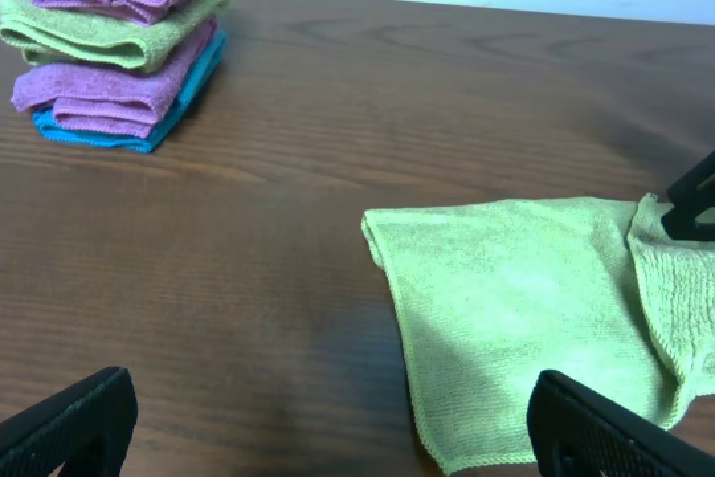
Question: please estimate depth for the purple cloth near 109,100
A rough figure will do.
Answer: I'd say 300 millimetres.

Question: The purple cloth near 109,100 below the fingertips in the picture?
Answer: No.

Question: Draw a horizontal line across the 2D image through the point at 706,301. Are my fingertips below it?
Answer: Yes.

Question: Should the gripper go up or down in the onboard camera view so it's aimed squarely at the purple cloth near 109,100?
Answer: Up, in the image.

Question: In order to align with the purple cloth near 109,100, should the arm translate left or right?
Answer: Left for the purple cloth near 109,100.

